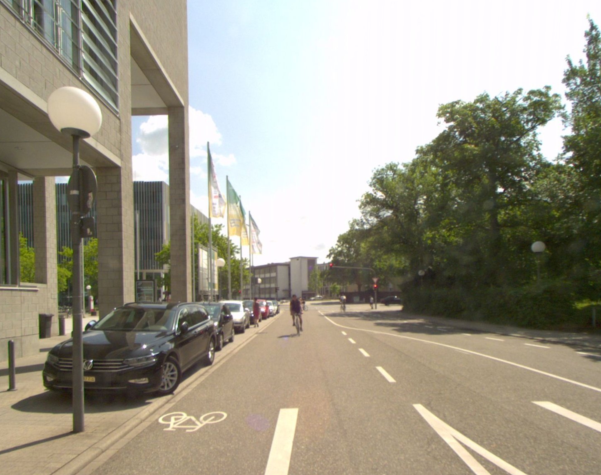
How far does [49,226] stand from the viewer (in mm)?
15365

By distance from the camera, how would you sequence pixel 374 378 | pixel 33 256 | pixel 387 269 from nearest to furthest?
pixel 374 378 < pixel 33 256 < pixel 387 269

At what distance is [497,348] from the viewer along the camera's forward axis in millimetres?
11583

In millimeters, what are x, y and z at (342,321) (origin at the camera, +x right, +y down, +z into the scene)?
(2838, 5671, 24831)

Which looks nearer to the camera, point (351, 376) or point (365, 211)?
point (351, 376)

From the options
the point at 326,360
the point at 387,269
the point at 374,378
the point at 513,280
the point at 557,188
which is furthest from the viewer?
the point at 387,269

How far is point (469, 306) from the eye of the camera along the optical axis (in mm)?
22894

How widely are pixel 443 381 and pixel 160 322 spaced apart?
622 cm

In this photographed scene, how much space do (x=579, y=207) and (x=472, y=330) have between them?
6.99 metres

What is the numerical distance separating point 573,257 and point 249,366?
17.6m

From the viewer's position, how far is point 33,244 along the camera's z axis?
48.9 feet

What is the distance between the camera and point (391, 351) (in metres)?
11.1

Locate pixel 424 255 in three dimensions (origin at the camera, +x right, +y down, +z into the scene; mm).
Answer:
(10643, 1719, 32566)

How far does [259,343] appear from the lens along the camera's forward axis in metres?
13.9

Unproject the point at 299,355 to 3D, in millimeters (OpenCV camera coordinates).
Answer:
(-14, 3457, 10673)

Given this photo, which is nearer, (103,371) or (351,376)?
(103,371)

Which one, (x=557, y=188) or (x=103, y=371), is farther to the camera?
(x=557, y=188)

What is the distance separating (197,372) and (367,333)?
9.59m

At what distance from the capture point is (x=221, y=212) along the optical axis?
2049cm

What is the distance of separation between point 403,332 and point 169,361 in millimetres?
12824

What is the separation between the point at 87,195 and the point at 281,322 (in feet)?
70.9

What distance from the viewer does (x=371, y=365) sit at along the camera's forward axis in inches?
348

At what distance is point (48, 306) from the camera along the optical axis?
48.1 ft
